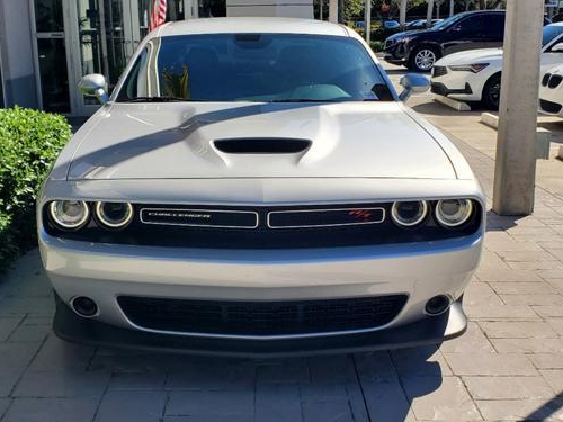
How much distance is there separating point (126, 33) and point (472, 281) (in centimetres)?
876

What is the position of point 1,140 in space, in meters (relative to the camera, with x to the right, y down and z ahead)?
(-1.92, -0.49, 4.81)

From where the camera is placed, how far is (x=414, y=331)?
341 cm

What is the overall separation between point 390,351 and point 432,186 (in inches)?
44.0

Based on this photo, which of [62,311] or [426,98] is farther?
[426,98]

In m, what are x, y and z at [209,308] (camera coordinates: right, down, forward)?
(-0.33, 0.45, 3.24)

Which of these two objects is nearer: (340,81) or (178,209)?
(178,209)

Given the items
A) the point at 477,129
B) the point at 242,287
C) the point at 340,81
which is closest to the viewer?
the point at 242,287

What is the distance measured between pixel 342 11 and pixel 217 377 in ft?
162

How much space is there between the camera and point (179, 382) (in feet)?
11.8

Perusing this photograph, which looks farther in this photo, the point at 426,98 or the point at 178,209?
the point at 426,98

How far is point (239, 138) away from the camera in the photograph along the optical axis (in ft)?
11.6

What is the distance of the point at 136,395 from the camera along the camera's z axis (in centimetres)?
346

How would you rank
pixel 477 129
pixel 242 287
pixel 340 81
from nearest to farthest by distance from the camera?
pixel 242 287, pixel 340 81, pixel 477 129

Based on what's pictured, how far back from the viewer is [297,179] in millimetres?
3185

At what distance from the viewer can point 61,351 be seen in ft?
12.7

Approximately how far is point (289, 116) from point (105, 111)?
1190mm

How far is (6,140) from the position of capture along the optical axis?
4.84 m

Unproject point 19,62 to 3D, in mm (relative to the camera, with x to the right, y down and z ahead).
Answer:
(-4172, -2369, 11172)

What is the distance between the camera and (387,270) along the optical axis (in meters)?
3.14

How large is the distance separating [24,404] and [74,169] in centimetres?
114

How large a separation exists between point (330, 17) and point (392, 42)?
6315 millimetres

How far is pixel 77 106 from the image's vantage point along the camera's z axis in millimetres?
12146
